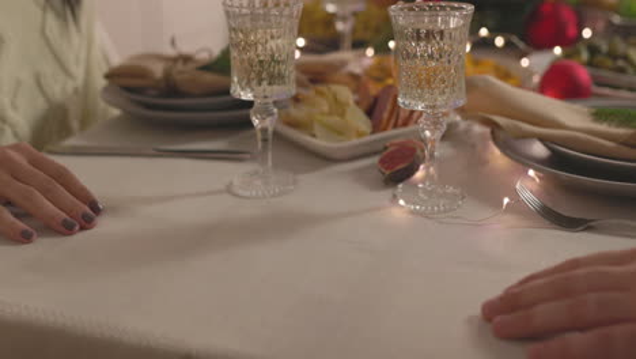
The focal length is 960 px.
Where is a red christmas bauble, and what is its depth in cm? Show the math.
Pixel: (566, 80)
Endpoints: (541, 80), (591, 80)
Size in pixels = 591 - 541 = 50 px
Physical size ~ 6.4 cm
Depth = focal length * physical size / size in pixels = 960 * 6.4 / 50 = 122.9 cm
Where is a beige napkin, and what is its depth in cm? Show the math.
Pixel: (167, 75)
Endpoints: (109, 70), (228, 82)
Size in pixels = sqrt((228 - 109)**2 + (82 - 70)**2) = 120 px
Physical size ~ 14.0 cm
Depth = focal length * physical size / size in pixels = 960 * 14.0 / 120 = 112.0 cm
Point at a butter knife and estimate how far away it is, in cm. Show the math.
Pixel: (147, 152)
Endpoints: (46, 150), (250, 155)
Size in pixels = sqrt((250 - 46)**2 + (155 - 150)**2) = 204 px
Physical size ~ 21.8 cm
Depth = focal length * physical size / size in pixels = 960 * 21.8 / 204 = 102.6 cm
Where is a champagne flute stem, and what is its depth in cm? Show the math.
Pixel: (264, 131)
Endpoints: (264, 101), (265, 172)
Size in pixels = sqrt((265 - 264)**2 + (172 - 101)**2) = 71 px
Physical size ~ 6.9 cm
Depth = focal length * physical size / size in pixels = 960 * 6.9 / 71 = 93.3 cm
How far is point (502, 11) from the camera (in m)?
1.607
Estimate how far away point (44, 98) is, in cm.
115.0
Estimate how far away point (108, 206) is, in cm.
89.7
